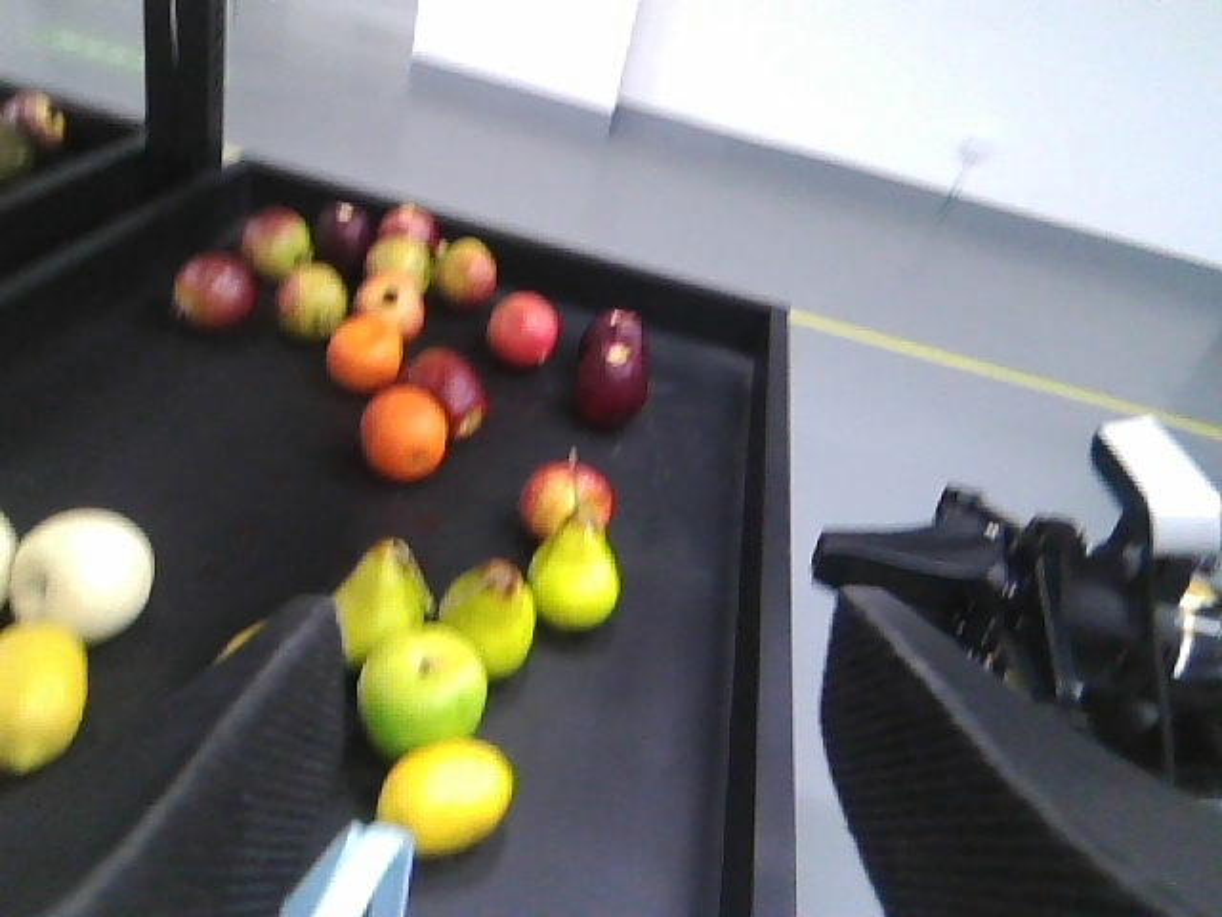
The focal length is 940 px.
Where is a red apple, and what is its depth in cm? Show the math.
Location: (524, 323)
Edges: (523, 291), (523, 367)
Apparent size = 367 - 291 = 76 px
True size ≈ 8.7 cm
Distance = focal length × true size / apparent size = 940 × 8.7 / 76 = 107.6 cm
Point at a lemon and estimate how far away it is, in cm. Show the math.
Location: (447, 791)
Edges: (409, 753), (490, 834)
Apparent size = √((490 - 409)² + (834 - 753)²) = 115 px
True size ≈ 6.7 cm
Distance = focal length × true size / apparent size = 940 × 6.7 / 115 = 54.8 cm
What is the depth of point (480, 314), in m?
1.153
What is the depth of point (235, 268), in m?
0.987
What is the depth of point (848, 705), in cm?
11.7
